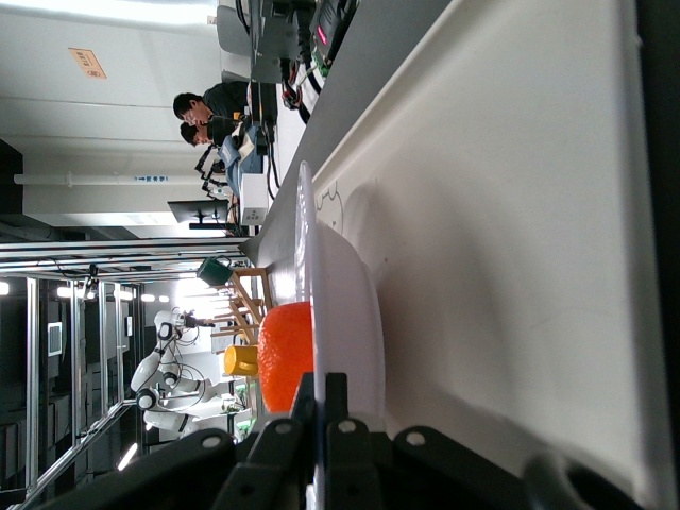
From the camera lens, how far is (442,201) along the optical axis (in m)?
0.160

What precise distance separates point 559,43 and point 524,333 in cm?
7.7

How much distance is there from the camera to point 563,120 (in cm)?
10.1

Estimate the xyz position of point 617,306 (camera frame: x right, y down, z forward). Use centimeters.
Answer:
(5.9, 1.1, 8.8)

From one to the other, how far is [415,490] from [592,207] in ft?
0.272

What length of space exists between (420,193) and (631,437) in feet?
0.381

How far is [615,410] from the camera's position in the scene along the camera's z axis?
0.089 metres

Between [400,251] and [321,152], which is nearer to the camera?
[400,251]

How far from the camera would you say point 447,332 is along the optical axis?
159 mm

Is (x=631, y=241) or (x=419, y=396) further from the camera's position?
(x=419, y=396)

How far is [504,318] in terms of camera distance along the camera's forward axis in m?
0.125

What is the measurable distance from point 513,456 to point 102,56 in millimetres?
4109

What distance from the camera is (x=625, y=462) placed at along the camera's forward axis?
8.7cm

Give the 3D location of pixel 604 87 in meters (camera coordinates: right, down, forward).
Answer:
(0.058, -0.037, 0.090)

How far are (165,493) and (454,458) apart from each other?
69 millimetres

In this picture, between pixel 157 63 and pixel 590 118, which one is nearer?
pixel 590 118

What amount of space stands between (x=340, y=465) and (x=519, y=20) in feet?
0.415

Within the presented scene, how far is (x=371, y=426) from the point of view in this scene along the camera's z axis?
0.456 feet

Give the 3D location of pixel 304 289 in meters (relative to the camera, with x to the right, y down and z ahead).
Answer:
(-0.027, 0.023, 0.286)

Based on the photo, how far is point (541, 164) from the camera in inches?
4.27

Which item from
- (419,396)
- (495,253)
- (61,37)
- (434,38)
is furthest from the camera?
(61,37)

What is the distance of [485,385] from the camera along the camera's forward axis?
0.137 metres

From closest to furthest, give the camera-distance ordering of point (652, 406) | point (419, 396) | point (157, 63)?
point (652, 406) → point (419, 396) → point (157, 63)
